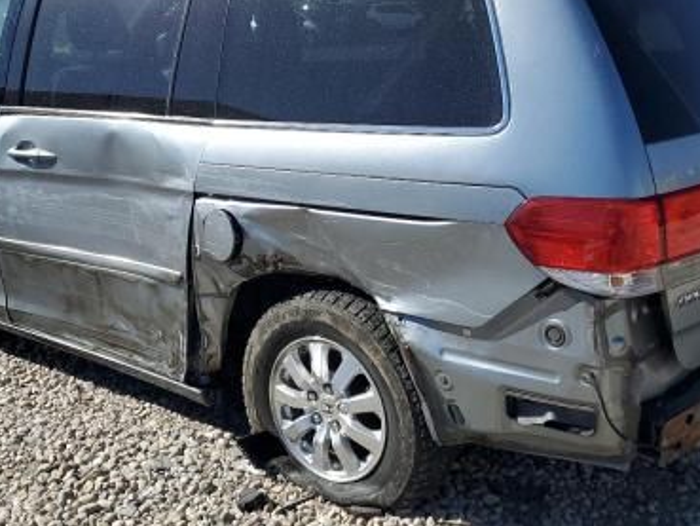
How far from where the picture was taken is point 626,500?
3423 millimetres

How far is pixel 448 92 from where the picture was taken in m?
2.86

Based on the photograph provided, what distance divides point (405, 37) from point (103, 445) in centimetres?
199

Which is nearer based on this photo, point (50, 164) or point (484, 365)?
point (484, 365)

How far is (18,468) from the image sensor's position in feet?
12.0

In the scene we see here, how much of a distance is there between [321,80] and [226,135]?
15.3 inches

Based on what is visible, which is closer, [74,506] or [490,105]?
[490,105]

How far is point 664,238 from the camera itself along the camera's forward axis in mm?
2659

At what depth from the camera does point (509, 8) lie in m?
2.78

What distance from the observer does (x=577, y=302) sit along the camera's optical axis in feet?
8.78

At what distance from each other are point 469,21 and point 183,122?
1098 millimetres

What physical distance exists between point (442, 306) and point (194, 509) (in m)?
1.20

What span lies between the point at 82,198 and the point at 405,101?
1.43 m

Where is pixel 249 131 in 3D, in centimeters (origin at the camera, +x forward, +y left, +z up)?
(322, 33, 44)

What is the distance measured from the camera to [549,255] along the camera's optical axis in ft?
8.76

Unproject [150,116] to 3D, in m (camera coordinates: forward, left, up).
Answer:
(3.50, 0.72, 0.53)

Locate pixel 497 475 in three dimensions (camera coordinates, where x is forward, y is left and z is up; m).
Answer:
(3.59, -0.52, -0.76)

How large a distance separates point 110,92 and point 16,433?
1.44 meters

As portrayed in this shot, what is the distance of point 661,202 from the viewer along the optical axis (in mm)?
2640

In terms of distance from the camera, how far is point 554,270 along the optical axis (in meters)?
2.67

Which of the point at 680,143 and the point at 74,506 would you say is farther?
the point at 74,506
